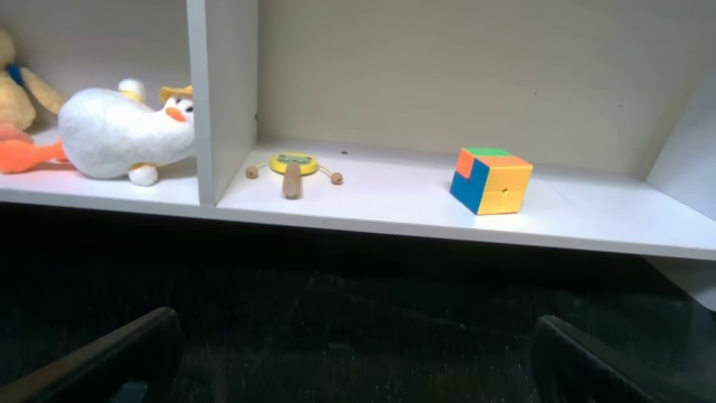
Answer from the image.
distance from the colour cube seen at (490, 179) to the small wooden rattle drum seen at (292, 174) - 0.20 metres
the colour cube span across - 0.07 metres
